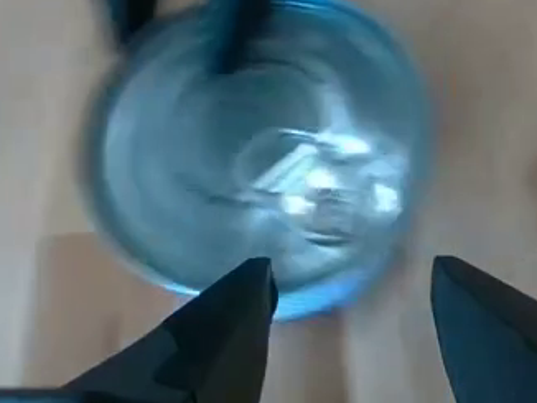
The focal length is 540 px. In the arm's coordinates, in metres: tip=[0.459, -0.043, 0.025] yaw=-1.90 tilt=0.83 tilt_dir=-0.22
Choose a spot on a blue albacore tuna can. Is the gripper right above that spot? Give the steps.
Blue albacore tuna can: at (259, 162)
Going straight down, the gripper lands at: (362, 322)
Gap right in the image ≈ -0.023 m
Gap up in the image ≈ 0.032 m
Image right, in the arm's axes = (cos(yaw), sin(yaw)) = (cos(-1.90), sin(-1.90)) = (-0.323, -0.946)
Image up, in the arm's axes = (-sin(yaw), cos(yaw)) = (0.946, -0.323)
Move = gap right × image right + gap up × image up = -0.023 × (-0.323, -0.946) + 0.032 × (0.946, -0.323) = (0.038, 0.011) m
New position = tip + move = (0.459, -0.043) + (0.038, 0.011) = (0.497, -0.032) m
Distance to move = √(0.038² + 0.011²) = 0.040 m
Lined up (within 0.02 m)? 0.040 ≥ 0.02, so no
